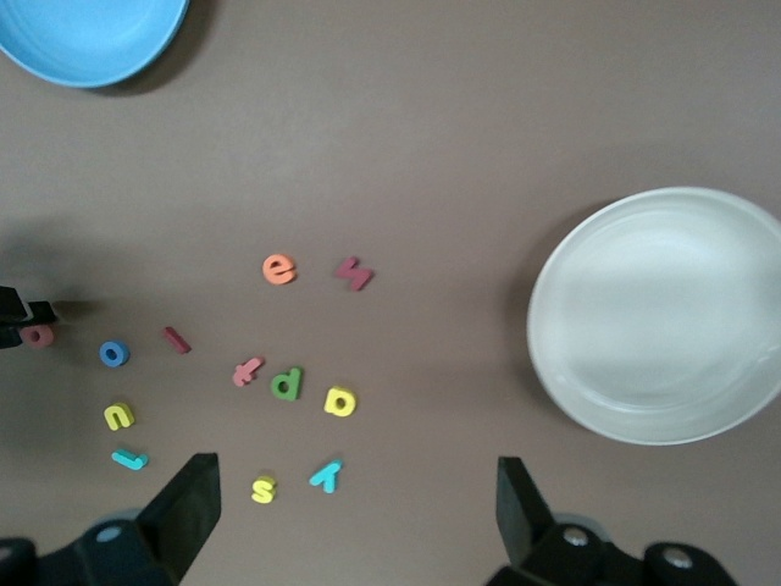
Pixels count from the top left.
Input: How big a vertical shift, in the end effector's frame, aims the gripper at the blue plate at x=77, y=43, in centimetres? Roughly is fine. Write numbers in words.
Output: twenty-four centimetres up
Input: The blue plate sideways from the fingers: how far, in centimetres? Roughly is fine. Write numbers in words.
Output: twenty-five centimetres to the left
Input: Compute the distance along the gripper's forward axis from the finger tips to the blue plate. I need it in centimetres. Roughly is fine. Write numbers in words.
Output: twenty-six centimetres
